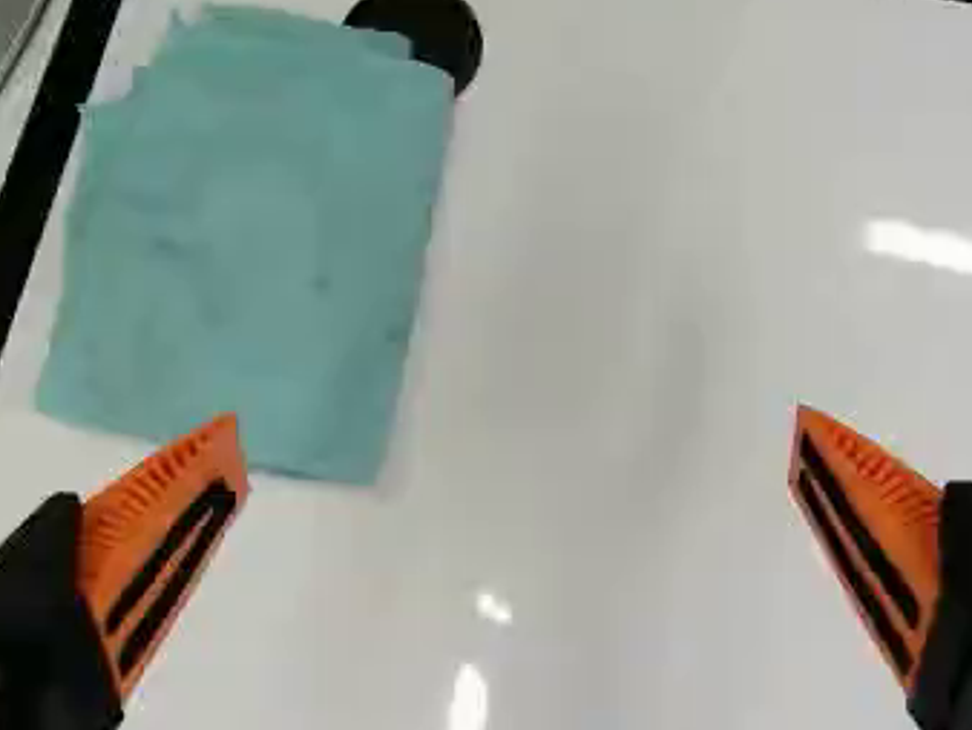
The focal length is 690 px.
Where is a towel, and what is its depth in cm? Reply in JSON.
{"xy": [263, 234], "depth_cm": 37.9}
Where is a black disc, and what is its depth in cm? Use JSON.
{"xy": [427, 21], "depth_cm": 41.9}
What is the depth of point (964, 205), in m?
0.394
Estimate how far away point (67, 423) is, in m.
0.371
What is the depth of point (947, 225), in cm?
39.2
